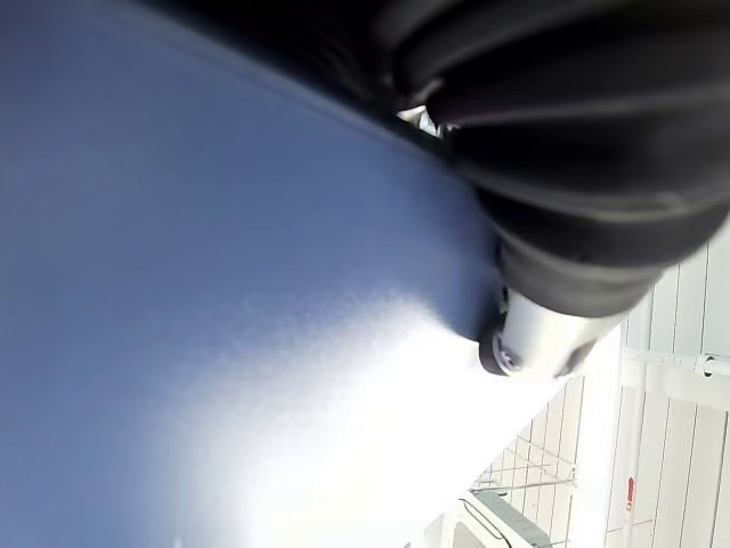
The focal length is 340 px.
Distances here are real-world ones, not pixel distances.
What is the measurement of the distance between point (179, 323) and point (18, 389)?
0.027 metres

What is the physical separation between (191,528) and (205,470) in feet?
0.058

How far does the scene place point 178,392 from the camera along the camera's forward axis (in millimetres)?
72

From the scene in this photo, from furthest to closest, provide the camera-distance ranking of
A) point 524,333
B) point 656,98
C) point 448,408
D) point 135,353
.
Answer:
1. point 448,408
2. point 524,333
3. point 135,353
4. point 656,98

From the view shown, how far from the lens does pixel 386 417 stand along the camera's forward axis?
0.371 feet

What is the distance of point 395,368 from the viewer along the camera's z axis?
0.095m

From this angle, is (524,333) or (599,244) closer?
(599,244)

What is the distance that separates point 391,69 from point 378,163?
0.67 inches

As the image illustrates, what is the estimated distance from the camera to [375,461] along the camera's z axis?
123 mm

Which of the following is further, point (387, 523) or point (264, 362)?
point (387, 523)

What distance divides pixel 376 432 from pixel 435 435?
2.5 centimetres

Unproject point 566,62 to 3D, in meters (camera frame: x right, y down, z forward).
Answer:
(0.027, -0.031, 0.049)

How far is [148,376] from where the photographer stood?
0.223ft

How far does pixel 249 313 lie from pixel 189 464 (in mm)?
39

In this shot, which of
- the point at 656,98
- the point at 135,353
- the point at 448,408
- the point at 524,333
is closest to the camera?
the point at 656,98

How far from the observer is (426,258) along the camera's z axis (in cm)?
8.6

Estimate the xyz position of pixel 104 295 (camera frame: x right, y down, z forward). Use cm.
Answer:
(-4.7, 0.2, 6.0)

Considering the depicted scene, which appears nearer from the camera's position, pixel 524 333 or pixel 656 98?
pixel 656 98

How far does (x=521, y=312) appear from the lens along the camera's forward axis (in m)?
0.085

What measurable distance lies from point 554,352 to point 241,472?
0.277 feet

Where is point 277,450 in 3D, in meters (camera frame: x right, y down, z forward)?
(-0.026, 0.043, 0.091)

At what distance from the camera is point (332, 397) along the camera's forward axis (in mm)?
90

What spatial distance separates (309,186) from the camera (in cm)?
6.7
